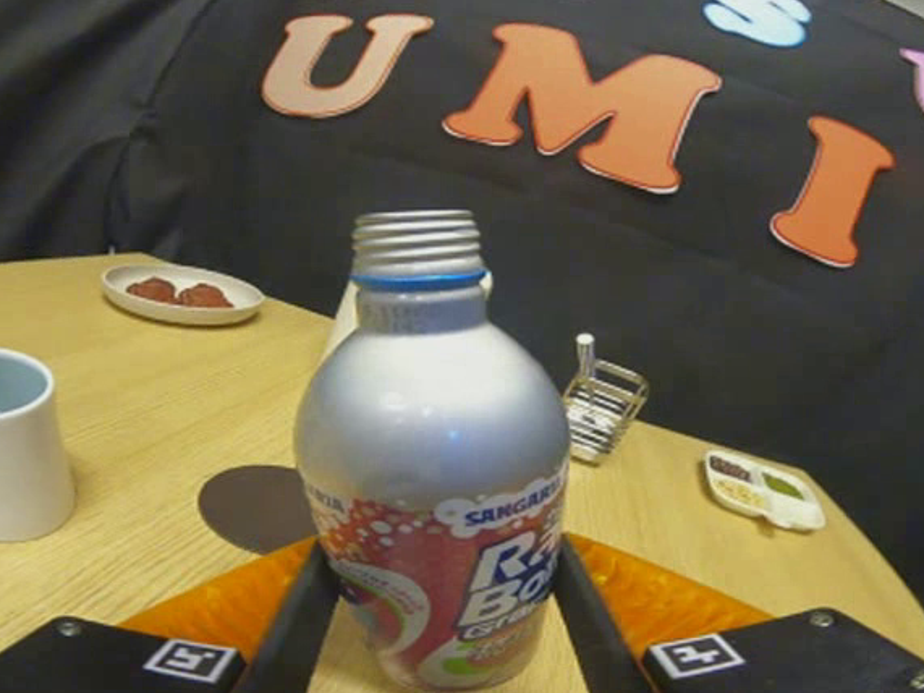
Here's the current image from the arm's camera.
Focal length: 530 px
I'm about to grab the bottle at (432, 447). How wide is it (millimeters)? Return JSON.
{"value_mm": 59}
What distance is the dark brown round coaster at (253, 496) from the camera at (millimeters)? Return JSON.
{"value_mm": 277}
